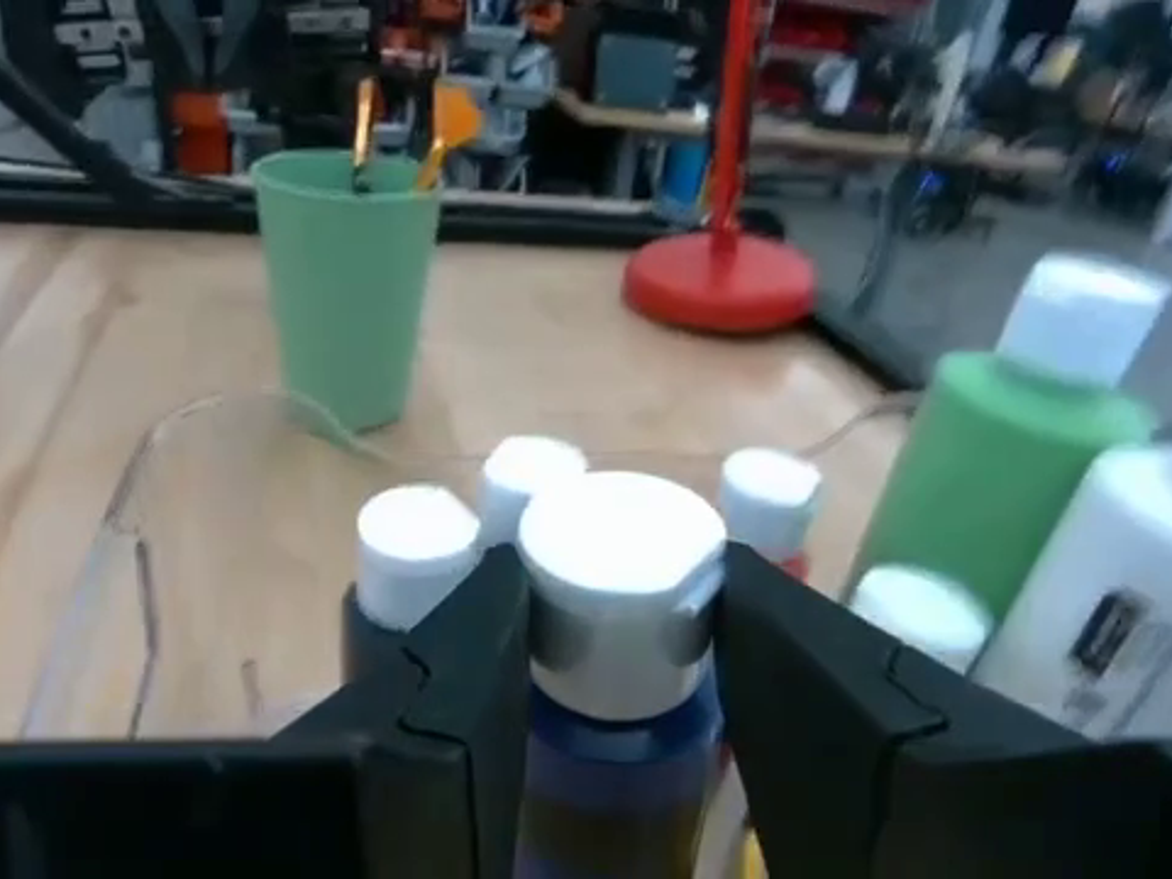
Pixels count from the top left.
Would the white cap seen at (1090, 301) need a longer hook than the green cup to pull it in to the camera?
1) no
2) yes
1
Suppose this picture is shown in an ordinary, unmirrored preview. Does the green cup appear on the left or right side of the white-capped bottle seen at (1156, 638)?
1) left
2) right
1
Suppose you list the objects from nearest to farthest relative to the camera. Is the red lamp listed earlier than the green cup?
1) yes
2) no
2
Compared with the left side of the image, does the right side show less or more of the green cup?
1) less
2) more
1
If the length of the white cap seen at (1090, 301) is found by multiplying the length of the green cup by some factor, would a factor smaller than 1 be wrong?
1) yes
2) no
2
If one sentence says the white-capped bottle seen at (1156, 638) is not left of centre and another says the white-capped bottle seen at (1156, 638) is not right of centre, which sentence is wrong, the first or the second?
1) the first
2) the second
2
